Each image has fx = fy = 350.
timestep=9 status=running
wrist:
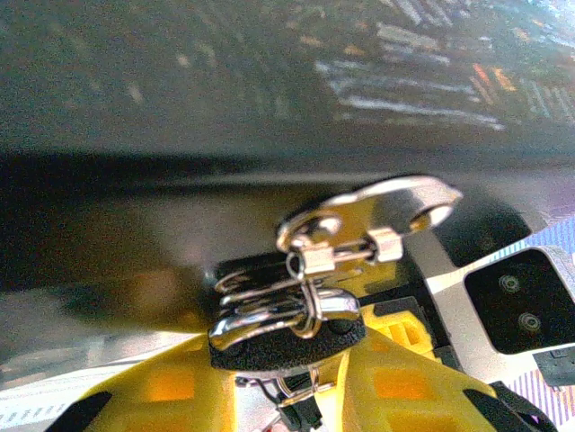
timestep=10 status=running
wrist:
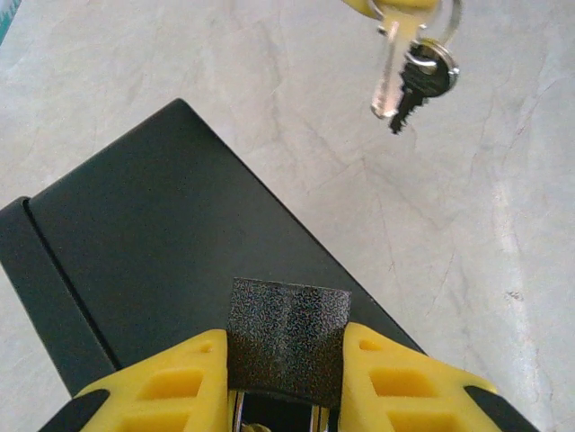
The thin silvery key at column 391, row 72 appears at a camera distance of 6.9 centimeters.
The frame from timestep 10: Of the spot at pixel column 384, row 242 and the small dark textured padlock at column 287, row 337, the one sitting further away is the spot at pixel column 384, row 242.
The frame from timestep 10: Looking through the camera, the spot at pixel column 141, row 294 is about 11.2 centimeters away.
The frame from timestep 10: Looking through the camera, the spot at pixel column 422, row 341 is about 25.9 centimeters away.
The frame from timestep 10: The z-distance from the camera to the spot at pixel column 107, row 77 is 37.9 centimeters.
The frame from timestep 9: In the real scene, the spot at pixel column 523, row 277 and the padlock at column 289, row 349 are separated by 13.7 centimeters, point to point.
